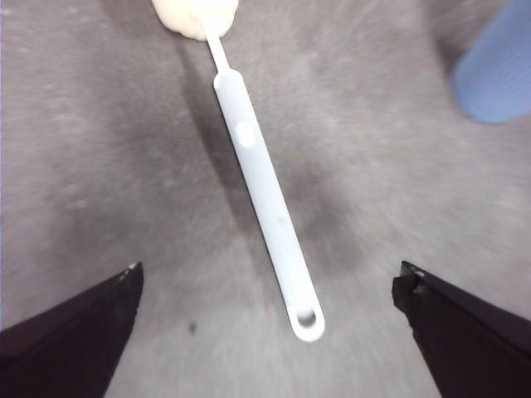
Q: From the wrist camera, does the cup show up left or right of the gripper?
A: Right.
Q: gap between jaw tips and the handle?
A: 9.6 cm.
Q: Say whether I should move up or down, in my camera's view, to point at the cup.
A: Up.
